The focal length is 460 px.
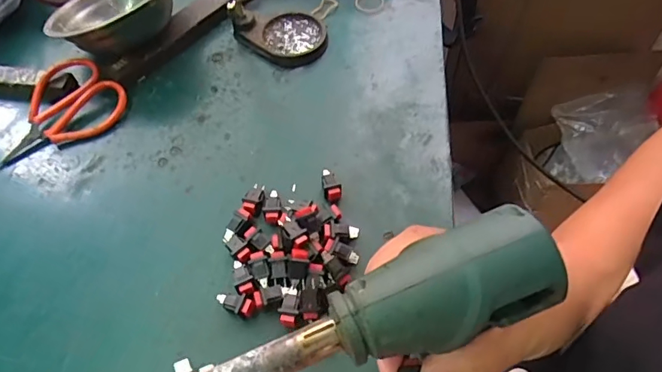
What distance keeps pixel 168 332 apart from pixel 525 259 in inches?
9.46

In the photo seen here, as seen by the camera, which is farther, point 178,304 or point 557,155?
point 557,155

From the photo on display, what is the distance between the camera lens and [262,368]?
160mm

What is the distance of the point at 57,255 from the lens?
13.60 inches

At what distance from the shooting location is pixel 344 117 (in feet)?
1.35

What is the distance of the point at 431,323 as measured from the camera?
0.16 meters

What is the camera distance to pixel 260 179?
0.38m

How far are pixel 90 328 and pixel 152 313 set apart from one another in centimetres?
4.2

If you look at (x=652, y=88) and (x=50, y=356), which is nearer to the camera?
(x=50, y=356)

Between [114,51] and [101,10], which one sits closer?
[114,51]

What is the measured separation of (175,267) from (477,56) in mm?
744

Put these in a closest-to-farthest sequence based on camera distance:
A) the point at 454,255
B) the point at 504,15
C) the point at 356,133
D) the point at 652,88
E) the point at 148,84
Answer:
1. the point at 454,255
2. the point at 356,133
3. the point at 148,84
4. the point at 504,15
5. the point at 652,88

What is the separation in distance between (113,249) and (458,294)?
27.8cm

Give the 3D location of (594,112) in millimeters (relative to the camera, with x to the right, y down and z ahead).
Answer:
(513, -143, 898)

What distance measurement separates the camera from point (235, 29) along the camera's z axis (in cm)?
46.1

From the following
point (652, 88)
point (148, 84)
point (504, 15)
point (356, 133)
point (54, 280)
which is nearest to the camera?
point (54, 280)

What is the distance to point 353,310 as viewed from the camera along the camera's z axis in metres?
0.16

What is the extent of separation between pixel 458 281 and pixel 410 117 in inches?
10.44

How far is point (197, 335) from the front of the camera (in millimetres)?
308

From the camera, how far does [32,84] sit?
41.8 centimetres

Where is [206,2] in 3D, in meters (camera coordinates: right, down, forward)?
(-0.128, -0.189, 0.473)

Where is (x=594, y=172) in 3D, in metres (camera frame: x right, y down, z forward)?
(0.515, -0.026, 0.899)

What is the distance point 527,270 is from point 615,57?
870mm
